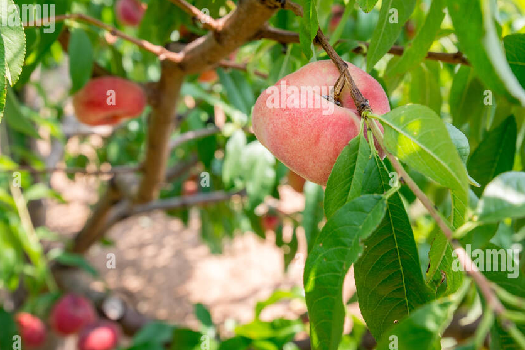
Operator: Could you estimate how far the pink peach at column 313, row 117 is from the camera? (in millimetres) Just the number.
Robot: 399
Operator: how wide would u say the pink peach at column 313, row 117 is
(in millimetres) Just the number.
Robot: 74
Operator: How far is the pink peach at column 313, row 117 away from the thick tree branch at column 251, row 5? (in millimetres) Just the number.
Robot: 166
Operator: How far into the scene is the thick tree branch at column 251, row 5, counting from the camera? (in millimetres) Just the number.
Robot: 533
